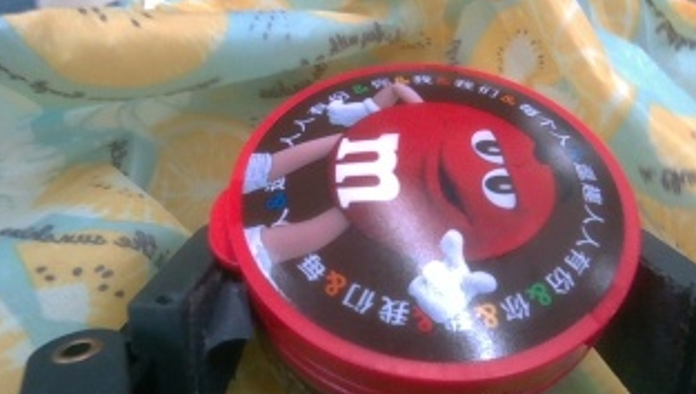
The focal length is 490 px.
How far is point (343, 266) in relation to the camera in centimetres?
7.0

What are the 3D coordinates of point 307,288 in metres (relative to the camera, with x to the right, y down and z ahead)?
(-0.006, 0.013, 0.068)

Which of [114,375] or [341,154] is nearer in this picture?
[114,375]

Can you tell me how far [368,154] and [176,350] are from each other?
0.041 metres

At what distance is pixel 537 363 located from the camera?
0.062 metres

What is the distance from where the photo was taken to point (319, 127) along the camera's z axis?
0.282 ft

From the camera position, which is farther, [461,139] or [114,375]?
[461,139]

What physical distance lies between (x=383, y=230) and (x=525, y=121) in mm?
34

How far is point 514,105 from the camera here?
8.8 cm

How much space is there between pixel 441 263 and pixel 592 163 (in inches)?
1.33

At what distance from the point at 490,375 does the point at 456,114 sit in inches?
1.78

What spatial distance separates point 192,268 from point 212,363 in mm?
15

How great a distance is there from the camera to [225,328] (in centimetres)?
7.5

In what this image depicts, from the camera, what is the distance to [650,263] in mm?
75

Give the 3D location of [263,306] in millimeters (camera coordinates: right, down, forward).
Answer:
(-12, 15, 69)

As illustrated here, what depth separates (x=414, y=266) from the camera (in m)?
0.069

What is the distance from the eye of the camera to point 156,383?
0.219 ft

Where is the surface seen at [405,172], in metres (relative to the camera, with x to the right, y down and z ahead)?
(0.010, -0.004, 0.079)

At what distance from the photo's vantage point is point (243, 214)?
77 millimetres

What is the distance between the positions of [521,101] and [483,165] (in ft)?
0.061
